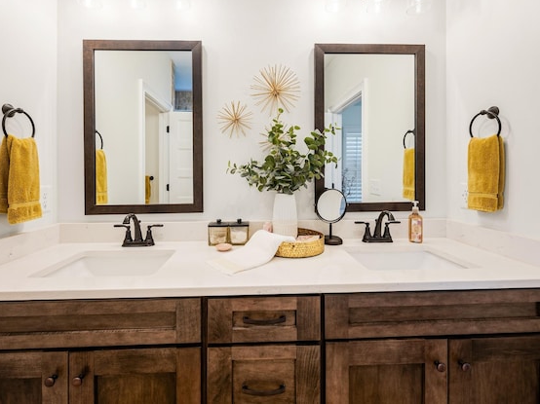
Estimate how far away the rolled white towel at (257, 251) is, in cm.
128.8
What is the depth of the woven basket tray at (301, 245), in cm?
134.7
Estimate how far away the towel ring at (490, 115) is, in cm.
135.4
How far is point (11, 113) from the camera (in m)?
1.24
